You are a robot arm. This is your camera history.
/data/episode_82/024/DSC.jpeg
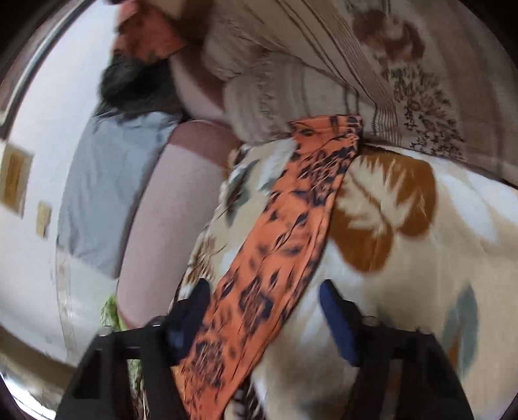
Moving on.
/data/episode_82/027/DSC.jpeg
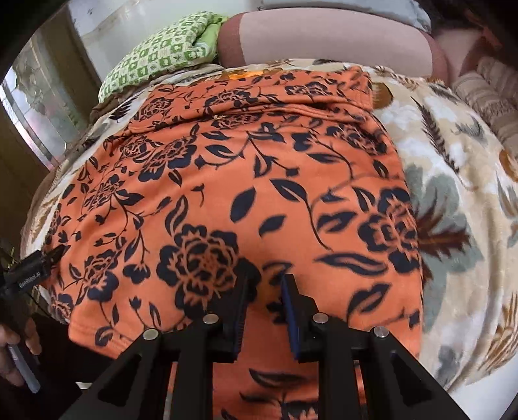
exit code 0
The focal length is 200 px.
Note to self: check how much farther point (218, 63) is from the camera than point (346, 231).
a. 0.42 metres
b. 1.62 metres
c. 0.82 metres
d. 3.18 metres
a
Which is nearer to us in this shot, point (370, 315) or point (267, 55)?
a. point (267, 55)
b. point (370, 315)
b
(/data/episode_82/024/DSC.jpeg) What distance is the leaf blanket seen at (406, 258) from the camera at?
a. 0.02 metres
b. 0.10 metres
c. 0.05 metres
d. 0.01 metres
b
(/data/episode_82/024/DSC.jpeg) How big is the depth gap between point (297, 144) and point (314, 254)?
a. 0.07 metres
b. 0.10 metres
b
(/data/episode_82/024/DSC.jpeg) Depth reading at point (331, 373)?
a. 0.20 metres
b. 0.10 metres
b
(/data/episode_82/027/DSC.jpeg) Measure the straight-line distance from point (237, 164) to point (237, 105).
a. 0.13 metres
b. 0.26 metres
a
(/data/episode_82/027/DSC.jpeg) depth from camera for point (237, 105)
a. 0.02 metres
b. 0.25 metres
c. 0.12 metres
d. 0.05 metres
b
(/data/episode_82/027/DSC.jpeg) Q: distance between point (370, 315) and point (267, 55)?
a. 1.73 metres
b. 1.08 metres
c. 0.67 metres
c
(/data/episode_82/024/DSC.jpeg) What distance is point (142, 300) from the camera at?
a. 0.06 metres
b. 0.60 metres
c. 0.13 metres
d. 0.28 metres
b
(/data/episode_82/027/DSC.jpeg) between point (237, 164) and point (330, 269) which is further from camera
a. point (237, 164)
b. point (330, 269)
a
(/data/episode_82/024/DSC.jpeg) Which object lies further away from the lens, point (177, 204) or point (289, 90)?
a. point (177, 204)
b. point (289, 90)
a
